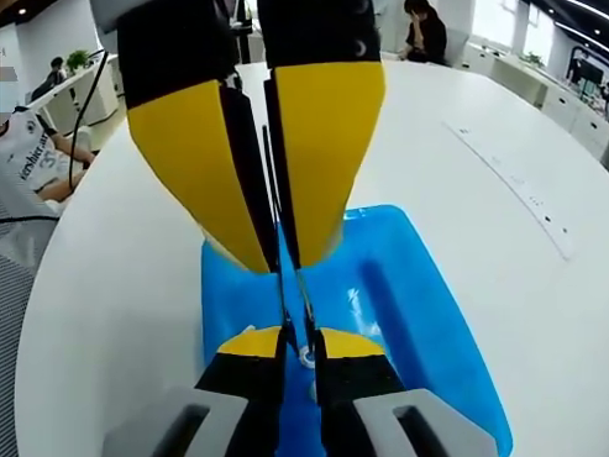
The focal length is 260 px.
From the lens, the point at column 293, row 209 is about 2in away.
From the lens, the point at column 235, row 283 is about 6in away.
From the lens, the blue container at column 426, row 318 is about 5in away.
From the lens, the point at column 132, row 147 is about 13in away.
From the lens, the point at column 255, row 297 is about 7in away.
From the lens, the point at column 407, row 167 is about 11in away.
